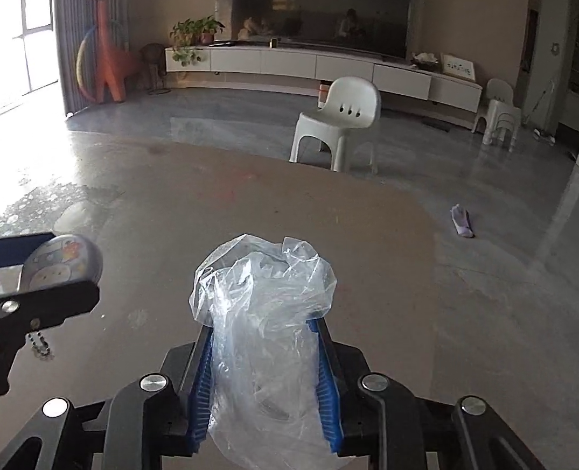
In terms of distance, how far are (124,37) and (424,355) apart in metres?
3.36

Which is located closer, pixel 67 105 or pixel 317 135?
pixel 317 135

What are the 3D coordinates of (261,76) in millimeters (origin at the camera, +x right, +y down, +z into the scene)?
(-216, -1331, 2549)

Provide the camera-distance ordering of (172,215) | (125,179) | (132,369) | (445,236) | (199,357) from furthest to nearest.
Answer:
(445,236), (125,179), (172,215), (132,369), (199,357)

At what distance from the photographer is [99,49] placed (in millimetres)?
2177

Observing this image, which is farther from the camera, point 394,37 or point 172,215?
point 394,37

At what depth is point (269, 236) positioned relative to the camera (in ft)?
1.41

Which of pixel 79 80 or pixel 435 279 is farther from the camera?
pixel 79 80

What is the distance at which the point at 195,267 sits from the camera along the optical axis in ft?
1.23

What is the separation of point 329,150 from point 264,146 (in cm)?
43.9

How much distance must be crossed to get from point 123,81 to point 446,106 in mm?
2792

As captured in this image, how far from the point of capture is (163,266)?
1.211ft

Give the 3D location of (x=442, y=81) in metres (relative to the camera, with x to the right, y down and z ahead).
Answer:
(1.194, -1.180, 2.154)

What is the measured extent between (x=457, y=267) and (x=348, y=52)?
195.7 centimetres

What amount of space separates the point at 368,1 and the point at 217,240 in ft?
8.30

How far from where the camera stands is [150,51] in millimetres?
2504

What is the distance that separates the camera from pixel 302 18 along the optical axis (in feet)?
7.27

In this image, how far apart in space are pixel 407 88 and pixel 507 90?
952 millimetres

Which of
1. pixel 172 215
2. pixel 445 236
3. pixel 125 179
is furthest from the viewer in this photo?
pixel 445 236

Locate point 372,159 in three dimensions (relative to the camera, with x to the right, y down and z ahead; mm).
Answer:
(411, -367, 1556)

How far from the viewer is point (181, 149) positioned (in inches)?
25.56

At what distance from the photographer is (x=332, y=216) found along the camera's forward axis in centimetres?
48.2

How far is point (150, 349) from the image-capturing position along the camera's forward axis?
27.7cm
